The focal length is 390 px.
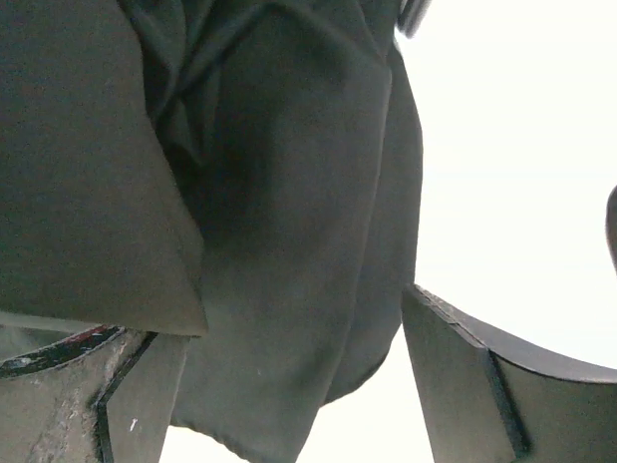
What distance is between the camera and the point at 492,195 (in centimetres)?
28.0

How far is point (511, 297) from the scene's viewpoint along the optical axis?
265 mm

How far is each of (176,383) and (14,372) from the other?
0.220ft

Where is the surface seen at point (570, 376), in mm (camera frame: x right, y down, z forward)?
(42, 23, 62)

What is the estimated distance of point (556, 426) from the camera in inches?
2.37

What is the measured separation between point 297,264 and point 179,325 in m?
0.098

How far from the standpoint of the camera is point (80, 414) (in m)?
0.073

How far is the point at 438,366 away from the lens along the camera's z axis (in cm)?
10.9

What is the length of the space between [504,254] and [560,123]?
0.384ft

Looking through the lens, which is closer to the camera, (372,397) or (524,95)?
(372,397)

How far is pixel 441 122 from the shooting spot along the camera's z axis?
290 mm

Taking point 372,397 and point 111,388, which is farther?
point 372,397

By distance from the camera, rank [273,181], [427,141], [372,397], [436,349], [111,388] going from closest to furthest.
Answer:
1. [111,388]
2. [436,349]
3. [273,181]
4. [372,397]
5. [427,141]

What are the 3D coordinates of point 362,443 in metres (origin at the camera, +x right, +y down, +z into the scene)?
(0.033, 0.131, 0.238)

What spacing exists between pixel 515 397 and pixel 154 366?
0.091 m

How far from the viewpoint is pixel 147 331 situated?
0.105 metres

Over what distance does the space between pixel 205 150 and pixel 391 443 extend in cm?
21.1

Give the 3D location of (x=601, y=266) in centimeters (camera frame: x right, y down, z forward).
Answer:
(20.9, 2.5, 27.5)

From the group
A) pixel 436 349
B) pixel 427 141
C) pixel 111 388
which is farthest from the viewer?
pixel 427 141

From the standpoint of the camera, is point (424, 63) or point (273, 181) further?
point (424, 63)

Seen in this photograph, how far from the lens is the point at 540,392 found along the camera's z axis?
6.3 cm

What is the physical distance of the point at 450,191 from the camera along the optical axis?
27.8 cm

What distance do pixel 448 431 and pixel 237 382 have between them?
5.99 inches
